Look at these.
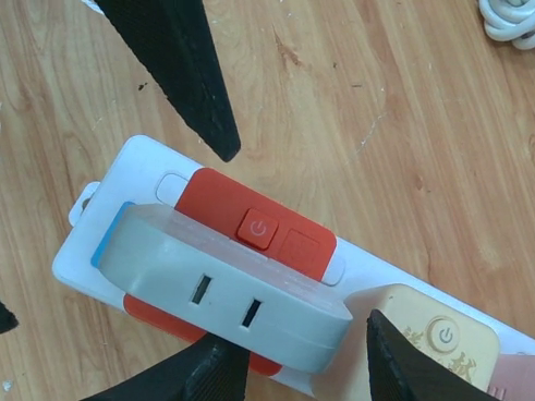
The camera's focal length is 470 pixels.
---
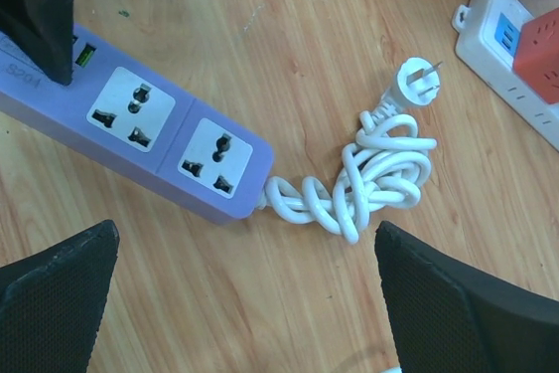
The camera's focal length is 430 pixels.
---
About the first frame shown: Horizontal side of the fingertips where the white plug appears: left
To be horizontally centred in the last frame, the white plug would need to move left.
